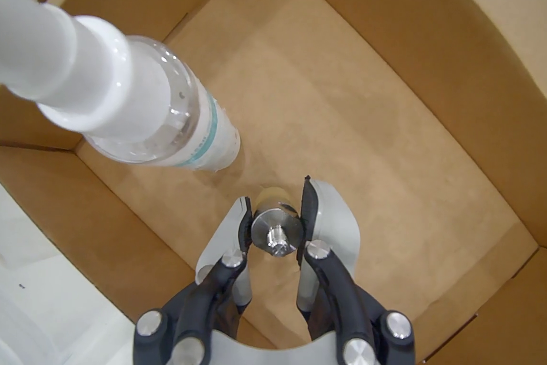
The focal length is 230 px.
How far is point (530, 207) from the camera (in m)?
0.148
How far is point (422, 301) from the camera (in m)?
0.169
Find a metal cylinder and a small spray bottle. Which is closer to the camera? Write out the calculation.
Metal cylinder: pixel (275, 227), depth ≈ 10.6 cm
Small spray bottle: pixel (127, 92), depth ≈ 5.1 cm
Comparison: 5.1 < 10.6
Answer: small spray bottle
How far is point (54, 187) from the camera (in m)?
0.125
